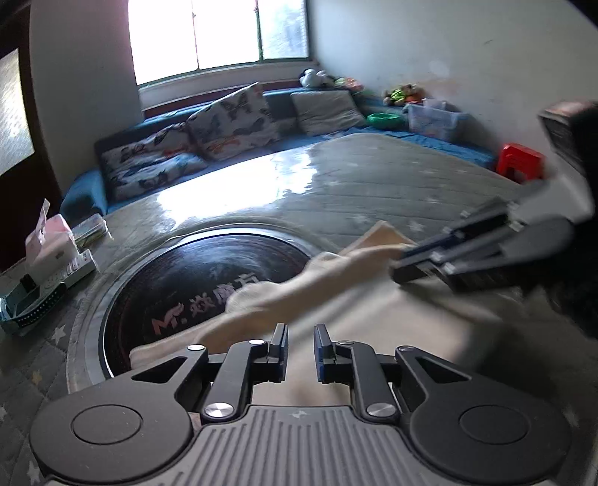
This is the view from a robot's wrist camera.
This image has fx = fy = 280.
[request] Check if the cream garment at [336, 299] is closer to camera than the point at [475, 269].
[reply] Nope.
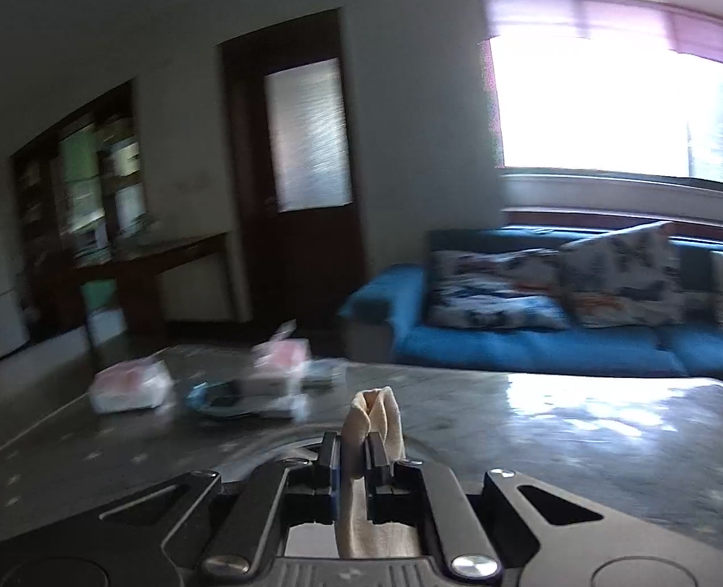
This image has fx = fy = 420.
[request] Check if the point at [660, 255] is closer to camera than the tissue packs at [135, 388].
[reply] Nope.
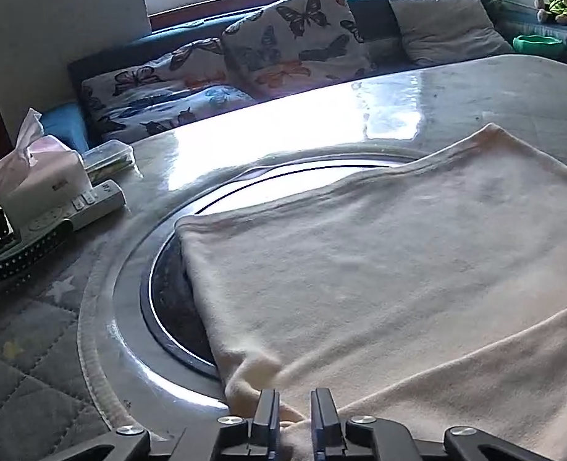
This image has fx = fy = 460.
[request] Check if the point at [372, 272] is closer to camera than the tissue box at [34, 177].
[reply] Yep.
